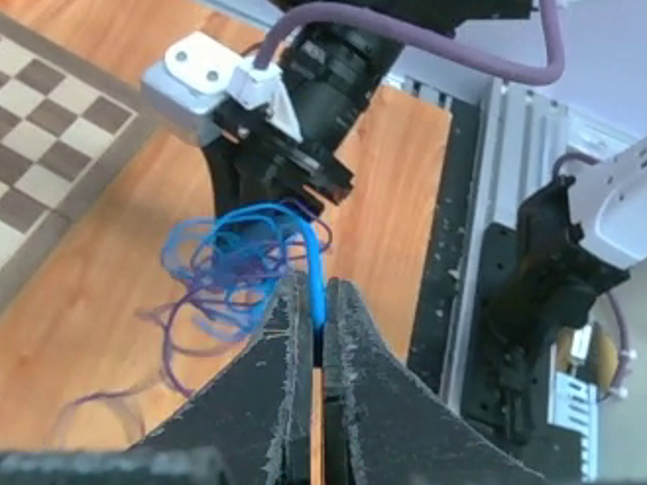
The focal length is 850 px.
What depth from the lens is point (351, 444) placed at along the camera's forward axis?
0.080 m

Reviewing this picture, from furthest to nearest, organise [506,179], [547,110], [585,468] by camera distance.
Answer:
[547,110] → [506,179] → [585,468]

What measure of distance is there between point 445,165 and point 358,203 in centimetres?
12.2

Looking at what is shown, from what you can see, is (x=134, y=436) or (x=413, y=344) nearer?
(x=134, y=436)

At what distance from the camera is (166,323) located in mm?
618

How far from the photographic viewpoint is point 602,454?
2.242 ft

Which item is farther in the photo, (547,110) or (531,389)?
(547,110)

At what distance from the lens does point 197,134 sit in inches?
15.95

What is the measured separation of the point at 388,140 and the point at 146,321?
30.9 centimetres

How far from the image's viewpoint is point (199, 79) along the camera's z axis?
39.6cm

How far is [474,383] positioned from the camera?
676 mm

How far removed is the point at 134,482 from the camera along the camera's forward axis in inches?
1.37

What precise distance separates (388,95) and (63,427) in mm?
456

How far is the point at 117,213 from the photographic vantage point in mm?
657

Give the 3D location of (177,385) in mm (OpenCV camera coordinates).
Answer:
(-100, 99, 595)

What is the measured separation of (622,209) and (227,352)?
0.959 feet

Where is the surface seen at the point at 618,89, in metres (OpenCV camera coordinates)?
(0.314, -0.164, 0.895)

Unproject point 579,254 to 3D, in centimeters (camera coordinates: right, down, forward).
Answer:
(17.8, 0.8, 59.2)

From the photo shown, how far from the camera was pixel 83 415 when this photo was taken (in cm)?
56.3

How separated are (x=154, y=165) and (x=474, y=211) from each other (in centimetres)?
29.8

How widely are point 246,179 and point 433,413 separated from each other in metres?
0.373

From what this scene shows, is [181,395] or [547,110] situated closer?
[181,395]

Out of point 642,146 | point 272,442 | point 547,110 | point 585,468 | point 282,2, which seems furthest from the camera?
point 547,110
